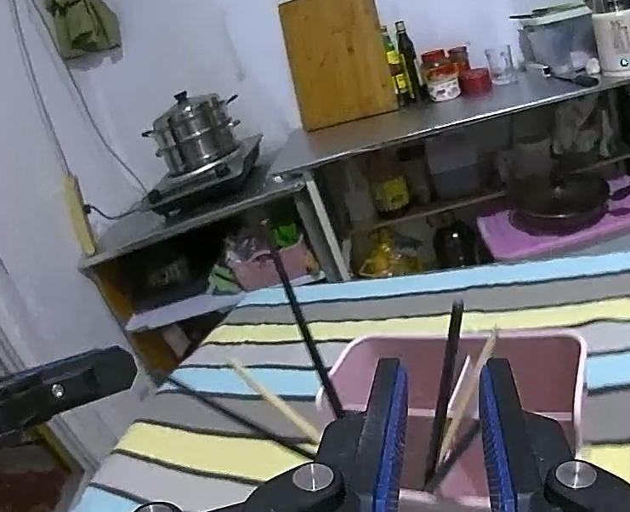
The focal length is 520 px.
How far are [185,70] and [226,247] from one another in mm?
657

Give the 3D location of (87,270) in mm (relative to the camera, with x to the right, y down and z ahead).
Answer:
(-695, 47, 1483)

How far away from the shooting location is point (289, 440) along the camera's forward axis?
0.46 meters

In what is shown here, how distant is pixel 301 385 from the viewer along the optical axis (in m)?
0.53

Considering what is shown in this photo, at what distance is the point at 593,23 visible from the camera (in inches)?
44.65

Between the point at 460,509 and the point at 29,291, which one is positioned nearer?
the point at 460,509

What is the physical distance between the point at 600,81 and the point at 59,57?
1.68 metres

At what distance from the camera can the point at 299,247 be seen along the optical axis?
141.7 cm

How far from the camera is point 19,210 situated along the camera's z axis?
126.9 centimetres

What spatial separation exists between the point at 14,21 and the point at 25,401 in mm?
1639

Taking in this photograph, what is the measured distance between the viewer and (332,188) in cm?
161.7

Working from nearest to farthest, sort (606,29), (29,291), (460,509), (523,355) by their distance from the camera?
(460,509), (523,355), (606,29), (29,291)

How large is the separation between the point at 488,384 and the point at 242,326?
2.076 ft

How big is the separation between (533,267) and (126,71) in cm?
160.1

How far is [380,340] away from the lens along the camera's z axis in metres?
0.33

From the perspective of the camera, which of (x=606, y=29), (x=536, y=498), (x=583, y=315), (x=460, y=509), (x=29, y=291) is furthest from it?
(x=29, y=291)

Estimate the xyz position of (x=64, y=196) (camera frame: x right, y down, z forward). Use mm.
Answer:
(-771, -170, 1452)

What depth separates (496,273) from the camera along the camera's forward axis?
1.975 feet

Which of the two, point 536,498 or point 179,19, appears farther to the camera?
point 179,19

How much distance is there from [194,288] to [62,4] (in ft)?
3.45

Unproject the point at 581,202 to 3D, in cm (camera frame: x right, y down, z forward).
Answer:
(73.9, -15.0, 132.1)

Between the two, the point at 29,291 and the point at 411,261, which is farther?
the point at 411,261

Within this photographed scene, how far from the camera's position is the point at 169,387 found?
0.63 metres
